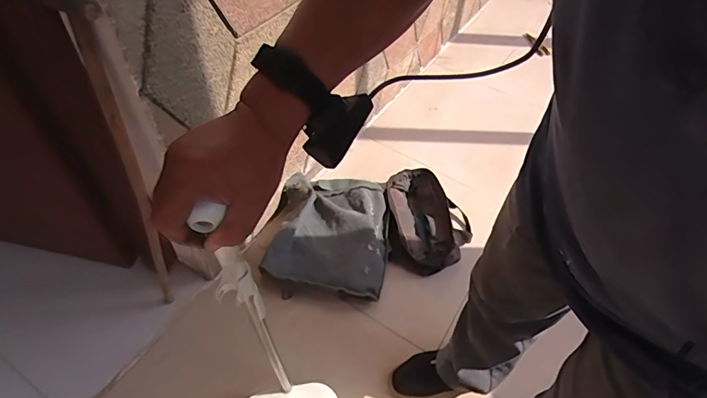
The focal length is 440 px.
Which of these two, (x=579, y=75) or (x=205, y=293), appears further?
(x=205, y=293)

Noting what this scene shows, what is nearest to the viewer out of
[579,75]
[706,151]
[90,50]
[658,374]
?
[706,151]

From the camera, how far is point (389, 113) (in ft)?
5.423

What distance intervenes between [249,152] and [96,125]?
2.315 ft

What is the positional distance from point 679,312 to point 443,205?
1094mm

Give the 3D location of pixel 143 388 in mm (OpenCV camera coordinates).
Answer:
(-481, 434, 1020)

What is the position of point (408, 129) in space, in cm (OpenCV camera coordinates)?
(20.7, -26.1, 163.1)

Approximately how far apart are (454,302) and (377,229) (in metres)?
0.305

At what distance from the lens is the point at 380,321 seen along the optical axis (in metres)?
1.174

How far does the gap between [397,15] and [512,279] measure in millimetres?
453

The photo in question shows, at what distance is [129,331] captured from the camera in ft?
3.780

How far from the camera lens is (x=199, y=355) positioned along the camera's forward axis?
108.9 cm

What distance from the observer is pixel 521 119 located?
1.667m

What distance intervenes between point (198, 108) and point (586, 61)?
0.786 m

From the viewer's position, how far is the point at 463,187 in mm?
1642

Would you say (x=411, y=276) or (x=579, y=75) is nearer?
(x=579, y=75)

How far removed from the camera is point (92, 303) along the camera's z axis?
1136mm

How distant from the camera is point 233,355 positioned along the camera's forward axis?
1.096 metres

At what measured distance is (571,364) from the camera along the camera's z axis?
59.3 cm

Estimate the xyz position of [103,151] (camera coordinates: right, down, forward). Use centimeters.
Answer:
(-54.0, -10.3, 95.6)

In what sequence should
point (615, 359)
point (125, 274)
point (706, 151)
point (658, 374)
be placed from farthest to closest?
point (125, 274), point (615, 359), point (658, 374), point (706, 151)

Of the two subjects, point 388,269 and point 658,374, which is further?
point 388,269

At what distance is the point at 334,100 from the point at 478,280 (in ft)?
1.699
